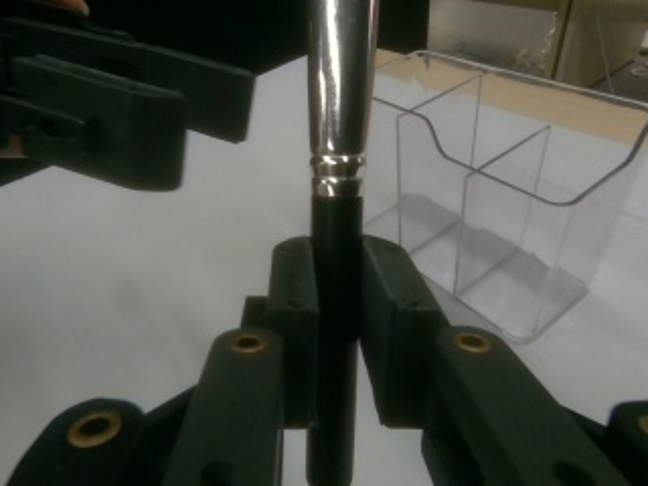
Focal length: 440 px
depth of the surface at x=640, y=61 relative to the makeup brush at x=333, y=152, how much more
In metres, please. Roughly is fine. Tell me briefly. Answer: 1.83 meters farther.
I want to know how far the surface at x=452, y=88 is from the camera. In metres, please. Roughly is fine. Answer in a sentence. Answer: The depth is 0.23 meters.
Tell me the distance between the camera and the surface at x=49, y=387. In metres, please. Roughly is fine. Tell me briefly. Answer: 0.24 meters, roughly.
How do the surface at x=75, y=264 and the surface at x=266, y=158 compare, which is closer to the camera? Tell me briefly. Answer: Going with the surface at x=75, y=264.
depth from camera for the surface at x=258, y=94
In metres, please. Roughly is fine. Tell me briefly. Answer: Depth: 0.50 meters.
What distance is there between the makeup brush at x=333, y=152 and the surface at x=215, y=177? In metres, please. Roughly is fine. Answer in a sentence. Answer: It's about 0.32 meters.
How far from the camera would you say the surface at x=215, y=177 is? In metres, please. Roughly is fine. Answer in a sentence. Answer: Its depth is about 0.38 meters.
